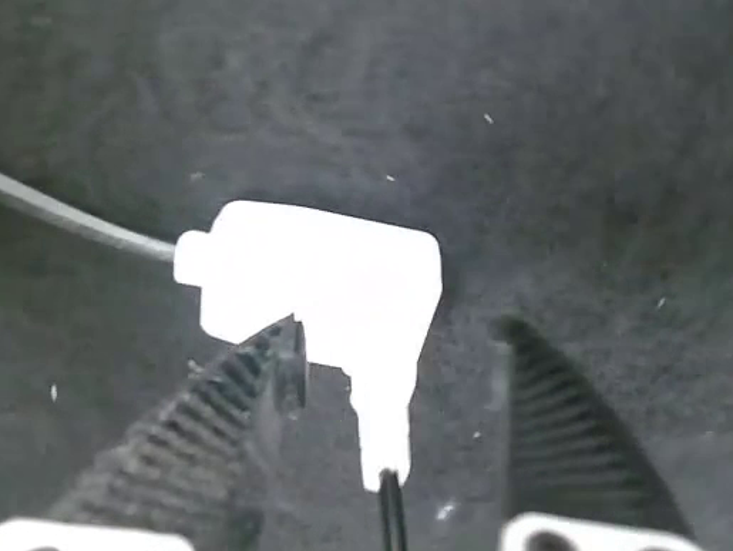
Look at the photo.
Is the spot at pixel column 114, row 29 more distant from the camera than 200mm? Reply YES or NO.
NO
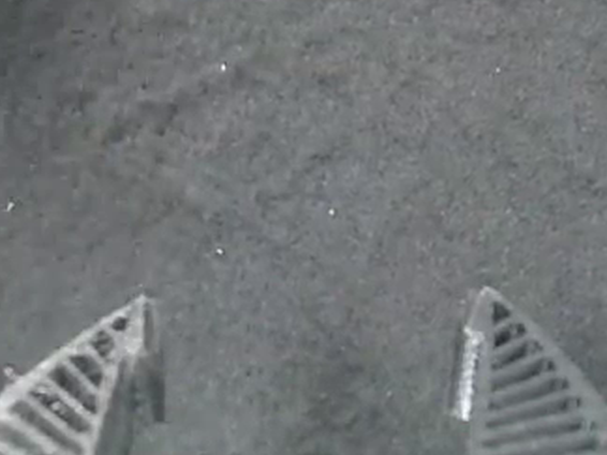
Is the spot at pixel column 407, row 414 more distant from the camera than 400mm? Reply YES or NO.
NO
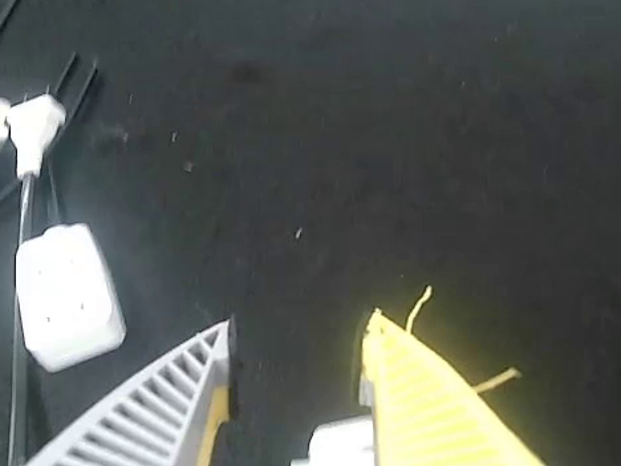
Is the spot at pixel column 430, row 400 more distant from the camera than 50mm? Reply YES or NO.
YES
